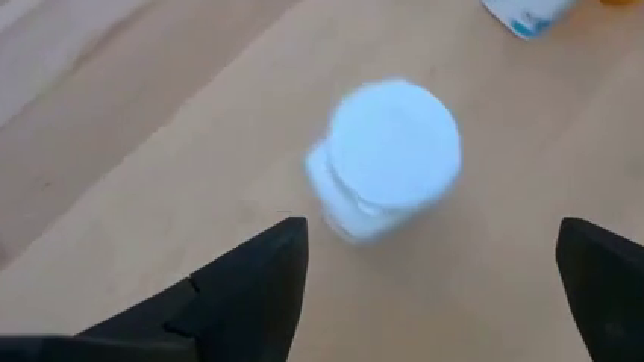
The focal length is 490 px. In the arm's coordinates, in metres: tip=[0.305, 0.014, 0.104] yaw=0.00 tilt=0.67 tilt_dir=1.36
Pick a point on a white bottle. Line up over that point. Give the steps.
White bottle: pixel (385, 158)
Going straight down, the gripper lands at: (369, 280)
Offset right in the image ≈ -0.006 m, ignoring height (the point only appears right of the landing spot because of the viewpoint)
Offset up in the image ≈ 0.029 m
Image right, in the arm's axes = (cos(yaw), sin(yaw)) = (cos(0.00), sin(0.00)) = (1.000, 0.000)
Image up, in the arm's axes = (-sin(yaw), cos(yaw)) = (0.000, 1.000)
Move = offset right × image right + offset up × image up = -0.006 × (1.000, 0.000) + 0.029 × (0.000, 1.000) = (-0.006, 0.029) m
Goal = tip + move = (0.305, 0.014) + (-0.006, 0.029) = (0.299, 0.043) m
Distance to move = √((-0.006)² + 0.029²) = 0.030 m
Lined up before the move (within 0.02 m)? 0.030 ≥ 0.02, so no
